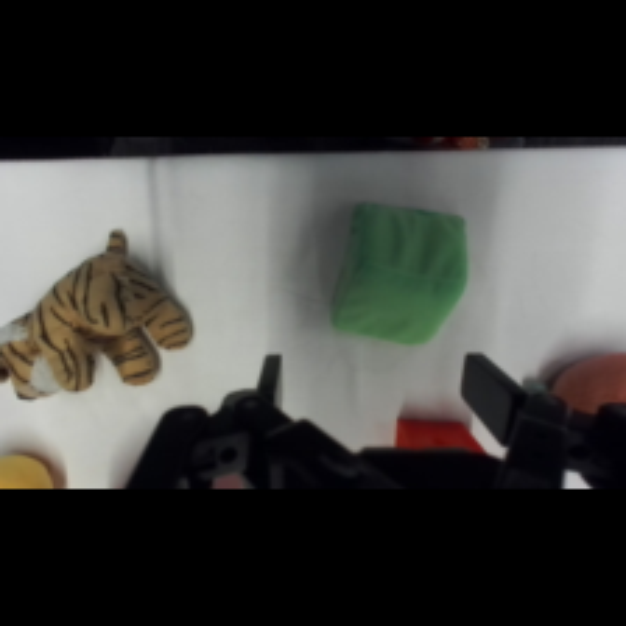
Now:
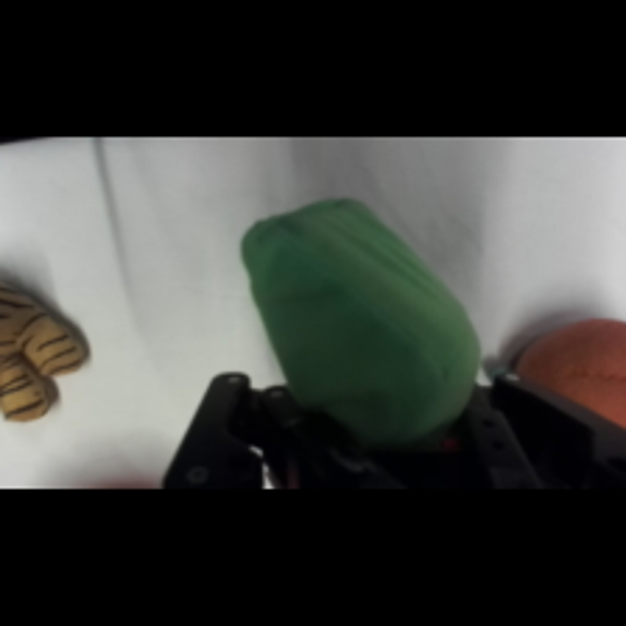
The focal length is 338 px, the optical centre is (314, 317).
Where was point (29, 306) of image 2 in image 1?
[157, 290]
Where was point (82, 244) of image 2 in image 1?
[204, 244]
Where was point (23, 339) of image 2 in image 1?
[149, 317]
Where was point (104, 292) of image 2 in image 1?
[215, 285]
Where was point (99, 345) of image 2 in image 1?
[203, 328]
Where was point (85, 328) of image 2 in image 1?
[192, 313]
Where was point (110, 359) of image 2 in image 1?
[209, 341]
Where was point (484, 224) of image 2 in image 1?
[539, 264]
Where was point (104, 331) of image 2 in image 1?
[209, 317]
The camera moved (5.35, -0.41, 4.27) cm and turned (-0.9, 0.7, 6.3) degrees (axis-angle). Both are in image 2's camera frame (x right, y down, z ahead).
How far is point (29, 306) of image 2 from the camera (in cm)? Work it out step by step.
Match in image 1: (157, 290)
Lens distortion: small
Without the rotation = (157, 290) rotated by (0.9, -0.7, -6.3) degrees = (149, 302)
Disparity in x = 149 - 29 = 120 px
Pixels from centre = 149 - 314 = -165 px
Depth = (focal length · move right - pixels from centre · move ahead) / disparity = (338 · 5.35 - (-165) · 4.27) / 120 = (1808.3 - (-704.55)) / 120 = 2512.85 / 120 = 20.9 cm
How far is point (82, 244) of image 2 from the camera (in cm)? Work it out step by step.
Match in image 1: (204, 244)
Lens distortion: small
Without the rotation = (204, 244) rotated by (0.9, -0.7, -6.3) degrees = (191, 251)
Disparity in x = 191 - 82 = 109 px
Pixels from centre = 191 - 314 = -123 px
Depth = (focal length · move right - pixels from centre · move ahead) / disparity = (338 · 5.35 - (-123) · 4.27) / 109 = (1808.3 - (-525.21)) / 109 = 2333.51 / 109 = 21.4 cm
